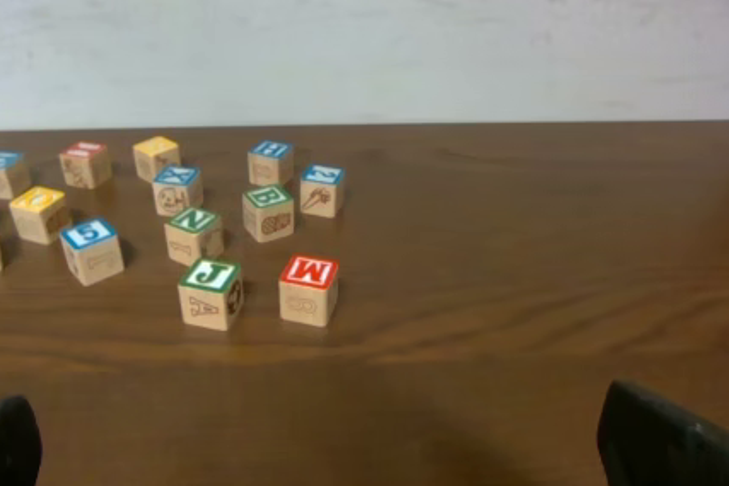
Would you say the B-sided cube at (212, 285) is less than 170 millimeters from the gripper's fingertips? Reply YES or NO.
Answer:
NO
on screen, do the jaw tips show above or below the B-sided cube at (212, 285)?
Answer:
below
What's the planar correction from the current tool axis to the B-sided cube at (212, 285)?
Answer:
57 millimeters left / 90 millimeters down
